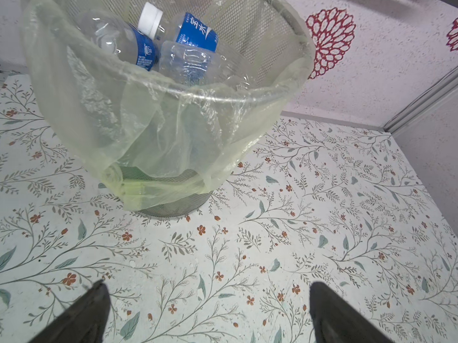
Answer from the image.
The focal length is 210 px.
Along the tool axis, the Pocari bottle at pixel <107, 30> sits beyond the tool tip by 0.21m.
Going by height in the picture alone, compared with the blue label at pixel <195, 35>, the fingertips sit lower.
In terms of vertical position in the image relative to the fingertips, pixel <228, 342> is further down.
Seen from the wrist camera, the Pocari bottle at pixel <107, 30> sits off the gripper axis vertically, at 0.11m up.
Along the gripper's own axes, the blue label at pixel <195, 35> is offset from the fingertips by 0.02m to the left, 0.11m up and 0.23m forward.
